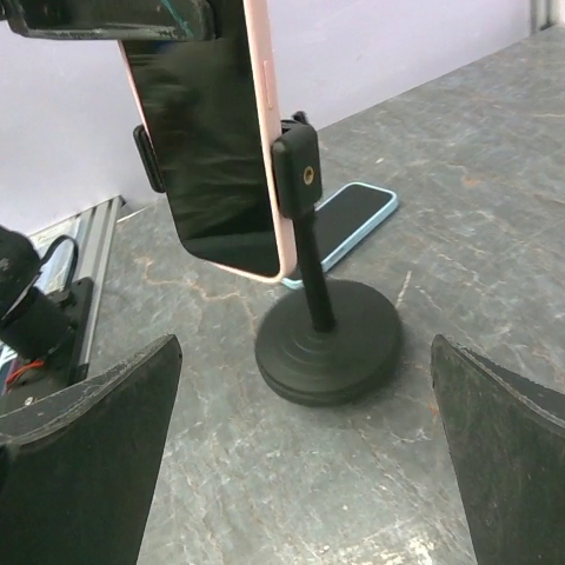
To be in line with the phone stand near (328, 344), the fingertips should slide 0.015 metres to the right.
Looking down the gripper's axis, the fingertips are behind the pink phone near (205, 94) by 0.098 metres.
In the photo, the pink phone near (205, 94) is found to the left of the gripper.
Seen from the camera, the phone stand near (328, 344) lies at a depth of 0.331 metres.
